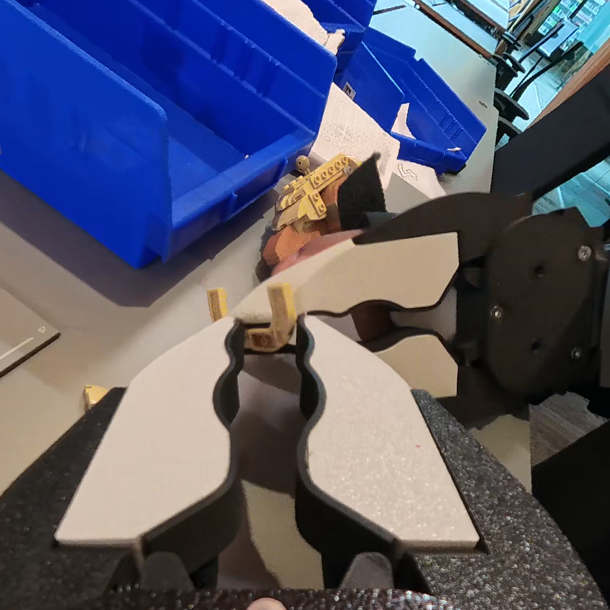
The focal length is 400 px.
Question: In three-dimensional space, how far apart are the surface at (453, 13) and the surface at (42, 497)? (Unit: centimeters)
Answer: Roughly 456.8 cm.

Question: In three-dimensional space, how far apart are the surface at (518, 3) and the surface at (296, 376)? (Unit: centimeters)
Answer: Roughly 624.2 cm.

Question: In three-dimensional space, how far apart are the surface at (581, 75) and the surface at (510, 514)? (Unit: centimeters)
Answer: Roughly 171.8 cm.

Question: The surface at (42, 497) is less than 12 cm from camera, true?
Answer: Yep

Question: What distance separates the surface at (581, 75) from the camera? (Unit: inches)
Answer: The depth is 55.3 in.

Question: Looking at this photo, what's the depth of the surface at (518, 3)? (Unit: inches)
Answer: Depth: 198.5 in.

